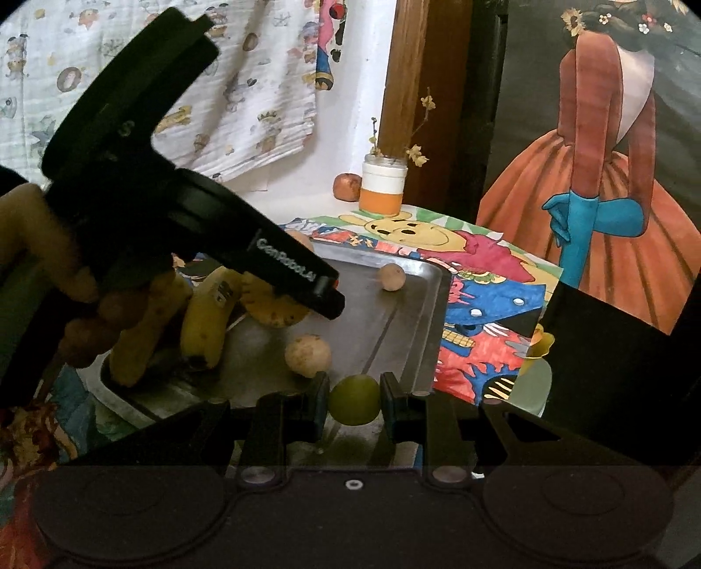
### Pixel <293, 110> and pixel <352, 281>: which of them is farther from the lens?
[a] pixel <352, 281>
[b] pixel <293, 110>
b

